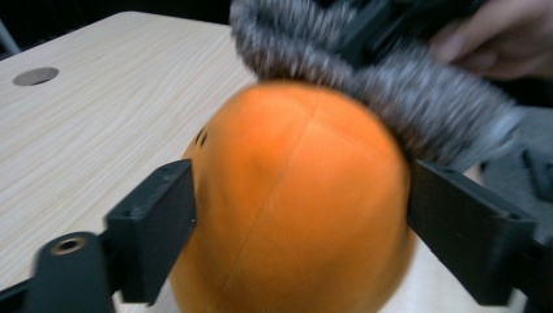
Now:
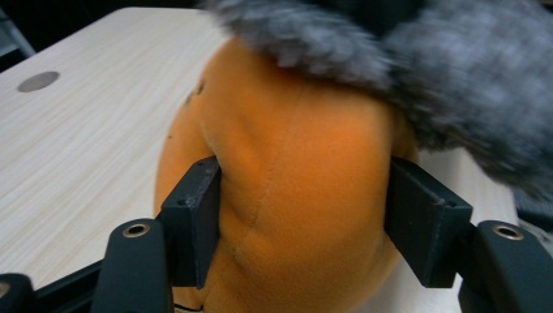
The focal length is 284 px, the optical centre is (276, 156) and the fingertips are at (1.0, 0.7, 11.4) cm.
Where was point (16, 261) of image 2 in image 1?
[18, 257]
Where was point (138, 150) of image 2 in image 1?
[145, 154]
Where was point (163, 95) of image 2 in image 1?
[168, 103]
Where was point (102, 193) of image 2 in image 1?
[108, 194]
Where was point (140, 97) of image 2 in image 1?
[144, 102]
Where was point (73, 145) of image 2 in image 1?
[76, 144]
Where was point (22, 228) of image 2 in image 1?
[24, 224]
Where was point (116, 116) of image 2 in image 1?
[121, 119]
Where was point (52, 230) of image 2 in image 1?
[56, 227]
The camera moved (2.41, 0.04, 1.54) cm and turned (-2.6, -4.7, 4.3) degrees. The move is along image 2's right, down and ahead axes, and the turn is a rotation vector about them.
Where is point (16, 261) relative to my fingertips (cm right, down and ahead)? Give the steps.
In image 1: (18, 257)
Lens distortion: small
Corrected for the turn = (18, 257) rotated by (2.6, 4.7, -4.3) degrees = (68, 253)
Disparity in x = 68 - 16 = 52 px
Pixels from centre = 68 - 276 = -208 px
Depth = (focal length * move right - pixels from centre * move ahead) / disparity = (284 * 2.41 - (-208) * 1.54) / 52 = (684.44 - (-320.32)) / 52 = 1004.76 / 52 = 19.3 cm
Right of the camera = (x - centre x) * depth / focal length = (16 - 276) * 19.3 / 284 = -17.7 cm
Down from the camera = (y - centre y) * depth / focal length = (261 - 156) * 19.3 / 284 = 7.1 cm
Offset = (right, down, depth) - fingertips = (-17.7, 7.1, 19.3) - (1.0, 0.7, 11.4) = (-18.7, 6.4, 7.9) cm
Between the fingers? no
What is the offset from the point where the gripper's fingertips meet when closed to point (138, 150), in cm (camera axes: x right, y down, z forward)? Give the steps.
In image 1: (145, 154)
Lens distortion: small
Corrected for the turn = (145, 154) rotated by (2.6, 4.7, -4.3) degrees = (172, 150)
Disparity in x = 172 - 138 = 34 px
Pixels from centre = 172 - 276 = -104 px
Depth = (focal length * move right - pixels from centre * move ahead) / disparity = (284 * 2.41 - (-104) * 1.54) / 34 = (684.44 - (-160.16)) / 34 = 844.6 / 34 = 24.8 cm
Right of the camera = (x - centre x) * depth / focal length = (138 - 276) * 24.8 / 284 = -12.1 cm
Down from the camera = (y - centre y) * depth / focal length = (150 - 156) * 24.8 / 284 = -0.5 cm
Offset = (right, down, depth) - fingertips = (-12.1, -0.5, 24.8) - (1.0, 0.7, 11.4) = (-13.1, -1.2, 13.4) cm
Between the fingers? no
